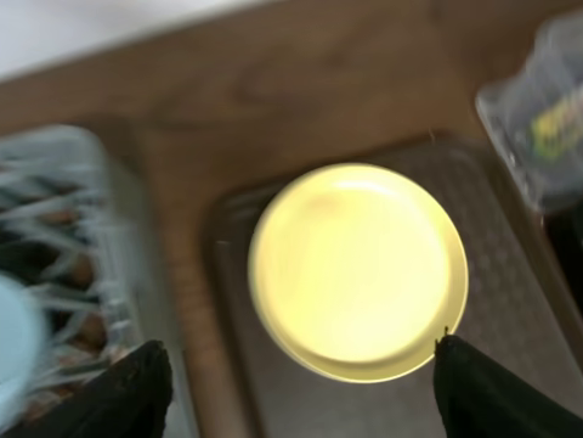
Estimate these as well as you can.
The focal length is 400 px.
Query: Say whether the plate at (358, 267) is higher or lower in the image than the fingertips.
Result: higher
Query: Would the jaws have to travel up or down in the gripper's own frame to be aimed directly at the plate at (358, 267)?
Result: down
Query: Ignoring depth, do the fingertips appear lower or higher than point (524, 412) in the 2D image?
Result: higher
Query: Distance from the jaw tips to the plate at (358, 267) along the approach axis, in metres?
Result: 0.227 m
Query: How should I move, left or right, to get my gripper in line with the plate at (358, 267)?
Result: right
